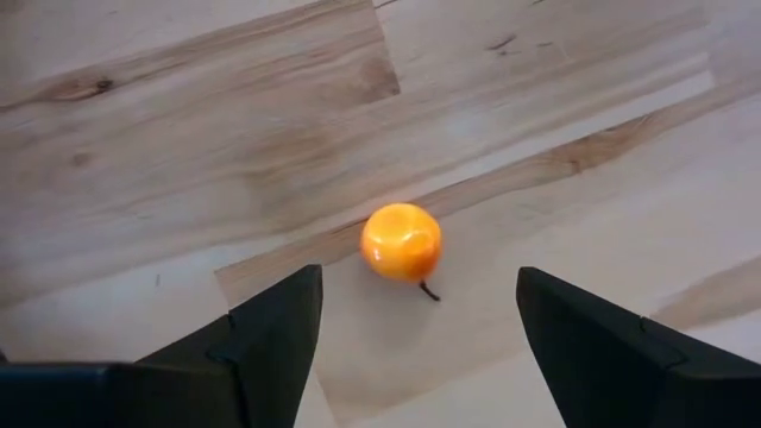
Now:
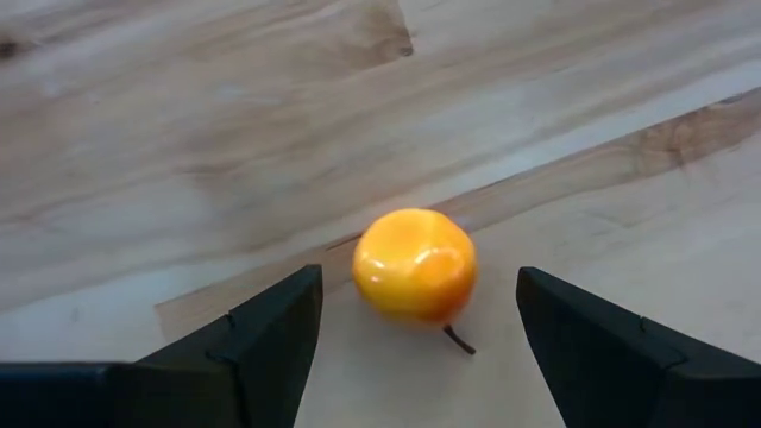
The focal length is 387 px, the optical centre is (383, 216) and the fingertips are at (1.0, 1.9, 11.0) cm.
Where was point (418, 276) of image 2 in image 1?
[405, 248]
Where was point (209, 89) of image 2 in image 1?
[254, 116]
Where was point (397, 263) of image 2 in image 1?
[391, 240]
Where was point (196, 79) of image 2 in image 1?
[245, 108]
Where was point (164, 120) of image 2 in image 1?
[221, 138]
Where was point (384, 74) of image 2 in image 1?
[379, 107]
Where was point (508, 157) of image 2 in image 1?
[464, 166]
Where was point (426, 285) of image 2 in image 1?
[409, 255]
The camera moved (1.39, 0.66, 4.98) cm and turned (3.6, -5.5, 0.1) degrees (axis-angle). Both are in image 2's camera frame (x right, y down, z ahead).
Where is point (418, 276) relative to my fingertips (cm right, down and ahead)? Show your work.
Match in image 1: (405, 248)
Lens distortion: small
Without the rotation = (405, 248) rotated by (-3.6, 5.5, -0.1) degrees = (443, 273)
Parallax in x = 443 - 418 = 25 px
Pixels from centre = 443 - 383 = 60 px
Depth = (focal length · move right - pixels from centre · move ahead) / parallax = (387 · 1.39 - 60 · 4.98) / 25 = (537.93 - 298.8) / 25 = 239.13 / 25 = 9.6 cm
Right of the camera = (x - centre x) · depth / focal length = (418 - 383) · 9.6 / 387 = 0.9 cm
Down from the camera = (y - centre y) · depth / focal length = (276 - 216) · 9.6 / 387 = 1.5 cm
From the fingertips = (right, down, depth) - fingertips = (0.9, 1.5, 9.6) - (1.0, 1.9, 11.0) = (-0.1, -0.4, -1.4) cm
Between the fingers? yes
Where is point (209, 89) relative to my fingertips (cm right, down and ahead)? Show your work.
Match in image 1: (254, 116)
Lens distortion: small
Without the rotation = (254, 116) rotated by (-3.6, 5.5, -0.1) degrees = (295, 144)
Parallax in x = 295 - 209 = 86 px
Pixels from centre = 295 - 383 = -88 px
Depth = (focal length · move right - pixels from centre · move ahead) / parallax = (387 · 1.39 - (-88) · 4.98) / 86 = (537.93 - (-438.24)) / 86 = 976.17 / 86 = 11.4 cm
Right of the camera = (x - centre x) · depth / focal length = (209 - 383) · 11.4 / 387 = -5.1 cm
Down from the camera = (y - centre y) · depth / focal length = (89 - 216) · 11.4 / 387 = -3.7 cm
From the fingertips = (right, down, depth) - fingertips = (-5.1, -3.7, 11.4) - (1.0, 1.9, 11.0) = (-6.1, -5.6, 0.4) cm
Between the fingers? no
